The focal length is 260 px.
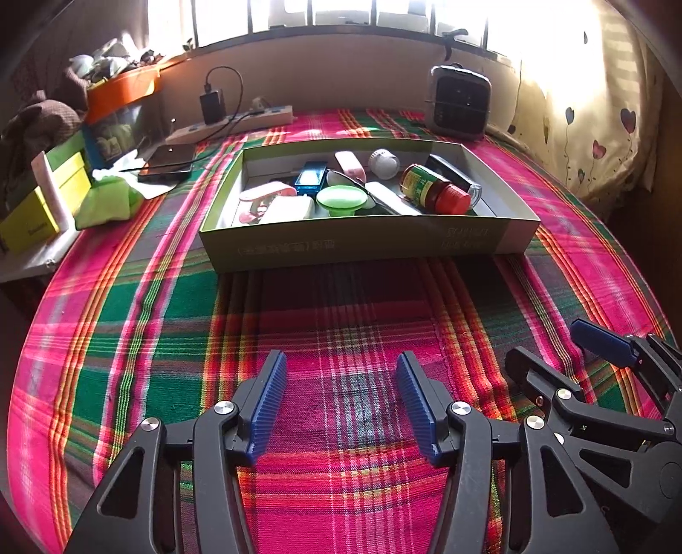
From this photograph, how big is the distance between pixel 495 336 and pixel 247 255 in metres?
0.157

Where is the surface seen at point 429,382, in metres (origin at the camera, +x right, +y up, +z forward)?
(0.033, -0.034, 0.089)

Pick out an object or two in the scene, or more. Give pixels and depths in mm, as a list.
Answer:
- black charger (212, 107): 361 mm
- dark phone (169, 164): 252 mm
- open shallow cardboard box (358, 243): 156 mm
- bed (341, 324): 141 mm
- white power strip (232, 124): 378 mm
- small square heater (459, 102): 324 mm

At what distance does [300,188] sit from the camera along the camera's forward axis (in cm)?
20.6

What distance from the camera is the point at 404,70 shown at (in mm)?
431

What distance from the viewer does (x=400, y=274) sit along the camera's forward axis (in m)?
0.164

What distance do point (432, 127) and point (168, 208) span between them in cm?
42.3

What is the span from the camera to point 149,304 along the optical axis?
0.148 m

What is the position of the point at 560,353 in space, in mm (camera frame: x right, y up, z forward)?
(143, -41, 122)

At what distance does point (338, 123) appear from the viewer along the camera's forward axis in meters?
0.395

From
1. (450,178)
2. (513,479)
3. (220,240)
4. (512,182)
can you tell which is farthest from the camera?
(512,182)

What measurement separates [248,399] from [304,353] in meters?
0.051

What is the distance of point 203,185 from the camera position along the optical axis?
0.249 meters

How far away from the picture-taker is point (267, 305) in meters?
0.149

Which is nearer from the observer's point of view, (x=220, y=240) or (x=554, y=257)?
(x=220, y=240)

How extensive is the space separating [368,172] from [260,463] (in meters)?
0.260

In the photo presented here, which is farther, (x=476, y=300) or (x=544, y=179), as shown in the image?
(x=544, y=179)

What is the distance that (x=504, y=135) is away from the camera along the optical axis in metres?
0.418
